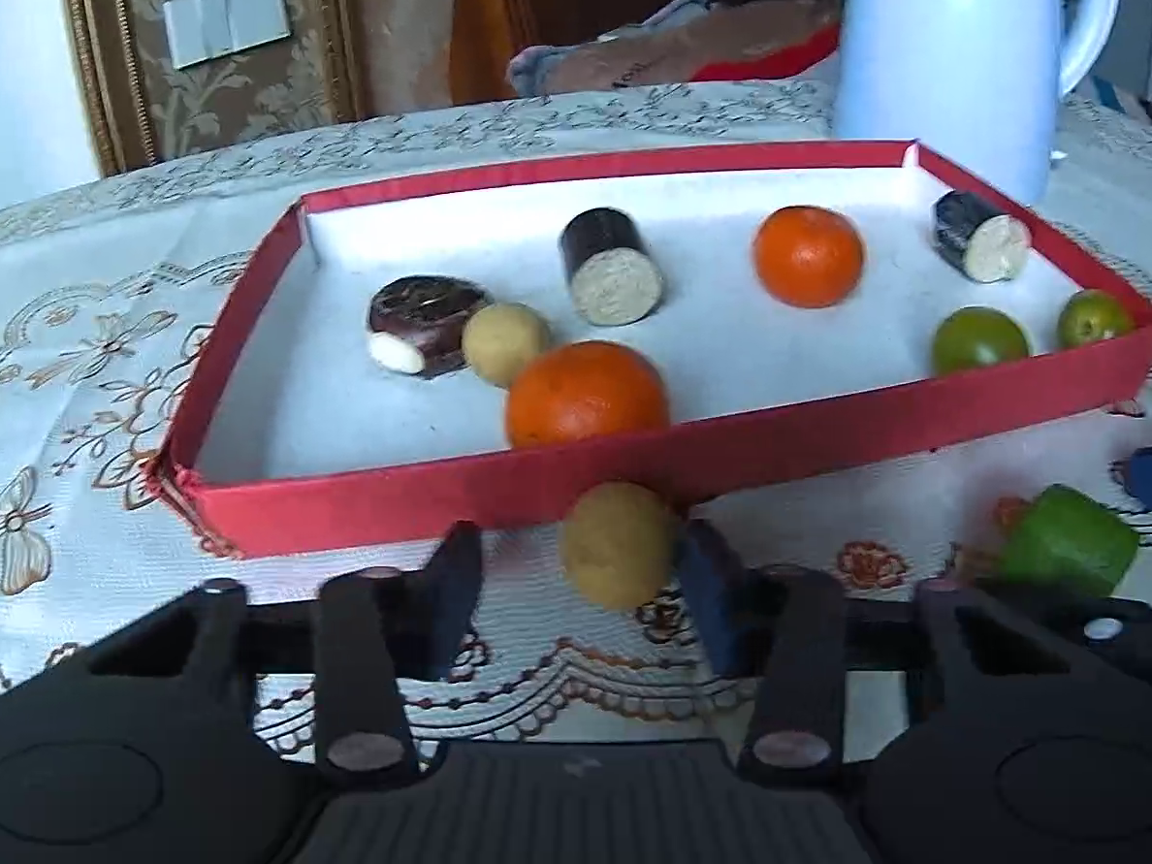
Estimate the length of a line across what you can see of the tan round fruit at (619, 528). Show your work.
Real span ≈ 2.8 cm
Opposite edges: (607, 608), (626, 483)
Span in the image = √((626 − 607)² + (608 − 483)²) = 126 px
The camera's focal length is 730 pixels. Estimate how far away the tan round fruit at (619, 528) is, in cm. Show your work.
Depth = focal length × real span / span in the image = 730 × 2.8 / 126 = 16.2 cm
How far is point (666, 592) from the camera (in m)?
0.169
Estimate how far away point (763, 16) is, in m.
1.489
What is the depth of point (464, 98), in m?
1.186
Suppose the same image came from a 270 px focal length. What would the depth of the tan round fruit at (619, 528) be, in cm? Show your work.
Depth = focal length × real span / span in the image = 270 × 2.8 / 126 = 6.0 cm
